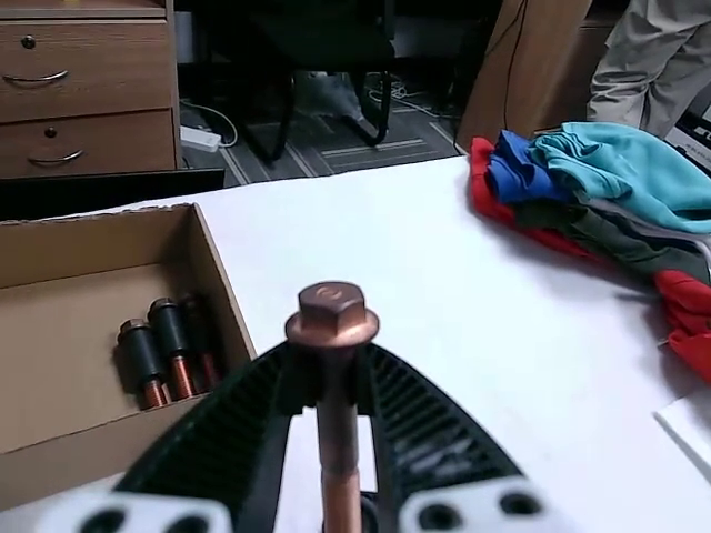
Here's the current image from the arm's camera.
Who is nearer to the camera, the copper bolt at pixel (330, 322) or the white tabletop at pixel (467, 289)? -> I'd say the copper bolt.
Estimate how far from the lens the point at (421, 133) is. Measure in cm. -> It's 226.2 cm away.
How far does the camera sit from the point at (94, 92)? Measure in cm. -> Depth: 109.1 cm.
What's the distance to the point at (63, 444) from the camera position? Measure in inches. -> About 10.6 in from the camera.
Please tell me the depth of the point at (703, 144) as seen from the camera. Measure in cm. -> That's 212.3 cm.
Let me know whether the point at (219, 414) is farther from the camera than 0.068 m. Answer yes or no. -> Yes.
